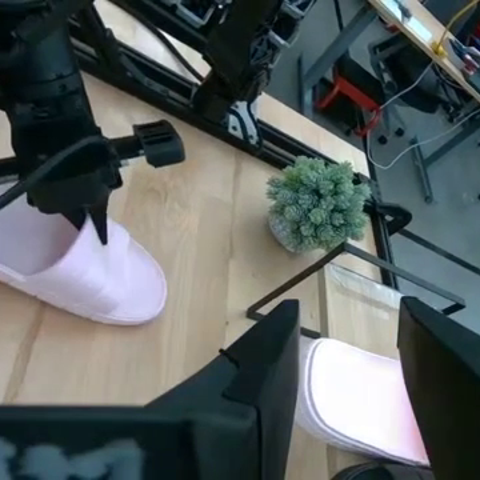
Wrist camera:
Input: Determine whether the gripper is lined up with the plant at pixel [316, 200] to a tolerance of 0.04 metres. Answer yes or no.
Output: No
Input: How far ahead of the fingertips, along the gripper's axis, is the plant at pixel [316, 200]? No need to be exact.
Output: 0.44 metres forward.
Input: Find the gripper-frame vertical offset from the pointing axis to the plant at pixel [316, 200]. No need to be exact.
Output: 0.09 metres down.
